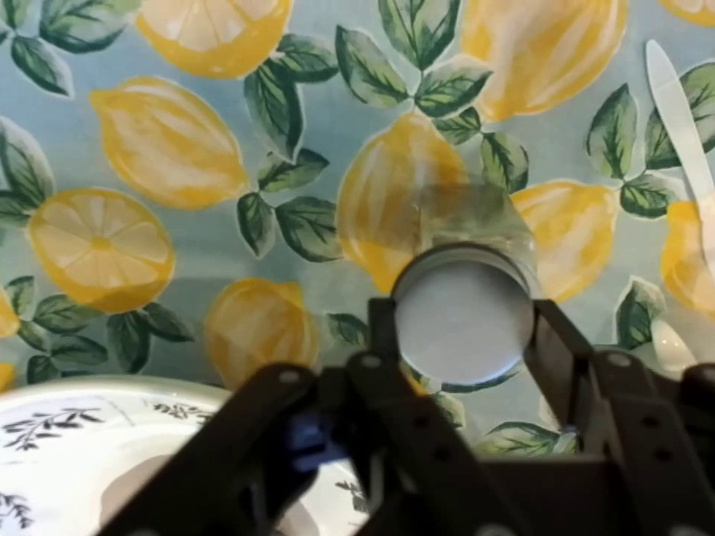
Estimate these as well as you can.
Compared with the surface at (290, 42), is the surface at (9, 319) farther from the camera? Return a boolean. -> true
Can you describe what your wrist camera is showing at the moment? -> I'm looking down at a table covered with a lemon-and-leaf patterned cloth, with my dark gripper around a round-topped container. A white dish with a leafy design is at the lower left, and a white plastic knife lies at the right edge.
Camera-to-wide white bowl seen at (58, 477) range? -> 35.1cm
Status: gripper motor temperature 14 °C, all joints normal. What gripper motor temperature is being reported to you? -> 14 °C
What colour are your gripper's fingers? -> My gripper's fingers are black.
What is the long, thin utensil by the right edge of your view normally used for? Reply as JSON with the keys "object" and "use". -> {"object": "plastic knife", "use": "cutting or spreading food"}
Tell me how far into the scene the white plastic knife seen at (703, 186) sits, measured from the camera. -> 26.4cm
